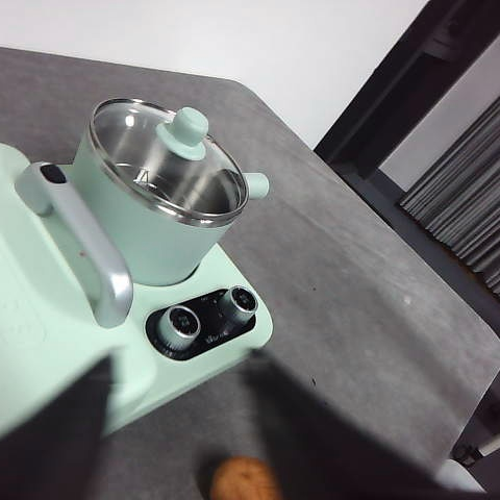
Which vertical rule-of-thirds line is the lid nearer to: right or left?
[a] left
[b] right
a
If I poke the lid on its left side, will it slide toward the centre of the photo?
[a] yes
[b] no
a
